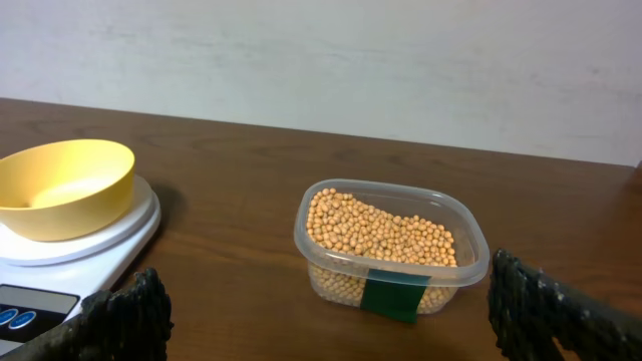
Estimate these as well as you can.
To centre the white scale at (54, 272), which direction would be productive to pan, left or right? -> left
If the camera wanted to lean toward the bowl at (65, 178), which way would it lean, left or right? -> left
